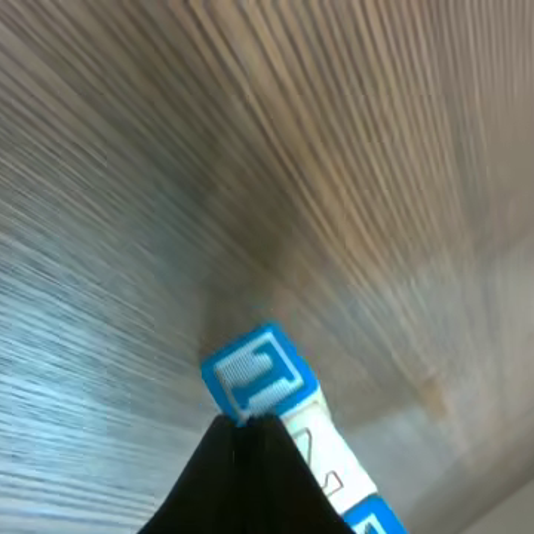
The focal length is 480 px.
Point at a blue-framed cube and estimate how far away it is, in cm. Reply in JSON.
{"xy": [260, 378], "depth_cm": 14.8}
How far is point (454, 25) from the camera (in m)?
0.12
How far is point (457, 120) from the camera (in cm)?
14.1
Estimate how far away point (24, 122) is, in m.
0.09
